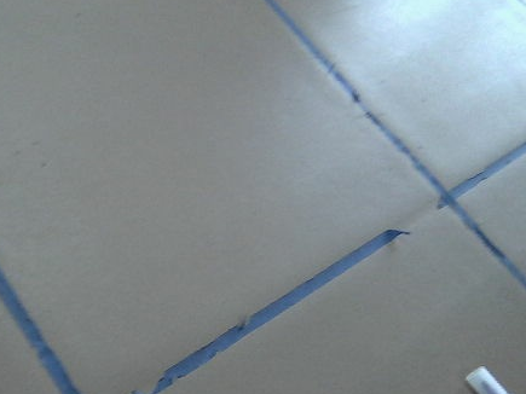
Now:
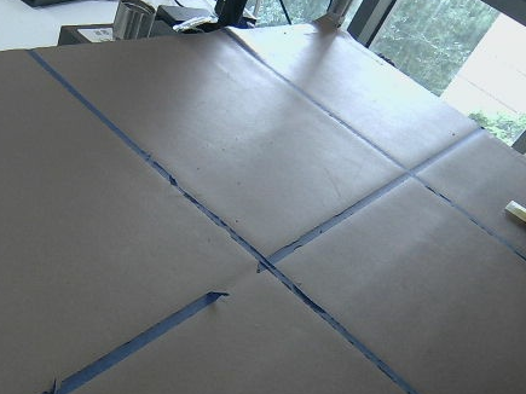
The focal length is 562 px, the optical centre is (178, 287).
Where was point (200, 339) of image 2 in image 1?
[378, 281]
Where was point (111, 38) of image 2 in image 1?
out of view
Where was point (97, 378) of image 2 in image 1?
[281, 316]
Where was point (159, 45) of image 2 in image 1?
out of view
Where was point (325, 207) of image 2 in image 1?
[515, 131]
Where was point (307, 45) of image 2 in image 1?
out of view
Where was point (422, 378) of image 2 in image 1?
out of view
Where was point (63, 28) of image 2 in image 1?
out of view
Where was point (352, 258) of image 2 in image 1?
out of view
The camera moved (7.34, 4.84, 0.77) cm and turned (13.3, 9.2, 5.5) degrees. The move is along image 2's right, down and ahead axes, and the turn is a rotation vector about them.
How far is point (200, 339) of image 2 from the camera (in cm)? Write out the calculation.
In image 1: (378, 281)
Lens distortion: small
Without the rotation = (378, 281) rotated by (-13.3, -9.2, -5.5) degrees = (289, 396)
Parallax in x = 289 - 200 = 89 px
Pixels from centre = 289 - 178 = 111 px
Depth = (focal length * move right - pixels from centre * move ahead) / parallax = (562 * 7.34 - 111 * 0.77) / 89 = (4125.08 - 85.47) / 89 = 4039.61 / 89 = 45.4 cm
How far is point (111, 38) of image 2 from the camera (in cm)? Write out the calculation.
In image 1: out of view, so can't triangulate
Depth by eye: about 86.1 cm
